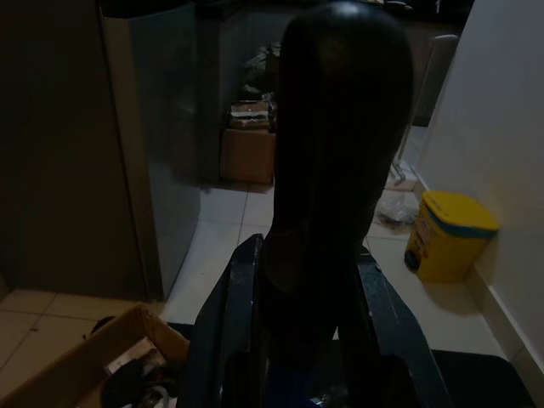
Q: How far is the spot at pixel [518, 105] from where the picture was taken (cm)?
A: ~92.2 cm
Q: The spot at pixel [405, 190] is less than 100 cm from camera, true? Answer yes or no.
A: no
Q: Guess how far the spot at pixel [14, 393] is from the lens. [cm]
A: ~52.0 cm
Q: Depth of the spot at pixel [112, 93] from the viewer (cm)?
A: ~58.3 cm
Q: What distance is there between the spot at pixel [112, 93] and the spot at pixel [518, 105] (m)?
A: ~1.016 m
